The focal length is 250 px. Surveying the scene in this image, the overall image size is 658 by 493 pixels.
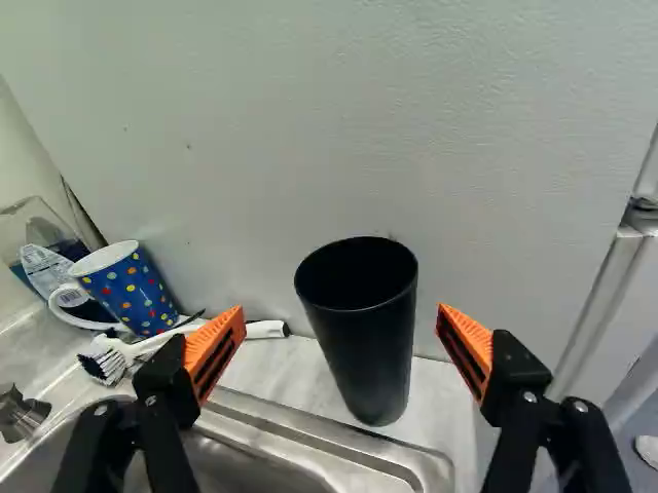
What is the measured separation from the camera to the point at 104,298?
1.092 ft

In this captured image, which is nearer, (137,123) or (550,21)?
(550,21)

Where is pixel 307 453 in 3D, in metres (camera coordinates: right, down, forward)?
(-0.029, 0.185, 0.228)

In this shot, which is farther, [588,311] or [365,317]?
[588,311]

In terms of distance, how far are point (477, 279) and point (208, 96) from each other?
0.282 m

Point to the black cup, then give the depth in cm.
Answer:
[365,340], 15.6 cm

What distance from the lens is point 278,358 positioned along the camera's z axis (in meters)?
0.321

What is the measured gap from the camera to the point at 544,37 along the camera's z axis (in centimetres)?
12.4

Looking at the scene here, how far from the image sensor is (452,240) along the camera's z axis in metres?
0.203

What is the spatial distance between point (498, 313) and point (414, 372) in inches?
4.37

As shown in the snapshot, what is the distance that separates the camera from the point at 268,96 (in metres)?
0.191

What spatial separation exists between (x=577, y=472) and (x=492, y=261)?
0.475 feet

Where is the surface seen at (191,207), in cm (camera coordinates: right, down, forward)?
(-17.4, -5.7, 29.1)

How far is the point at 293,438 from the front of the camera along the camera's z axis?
24.0 centimetres

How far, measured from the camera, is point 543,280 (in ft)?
0.641

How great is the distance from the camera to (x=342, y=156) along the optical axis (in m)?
0.197

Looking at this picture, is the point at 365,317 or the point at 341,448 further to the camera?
the point at 341,448

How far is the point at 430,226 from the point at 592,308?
0.145m
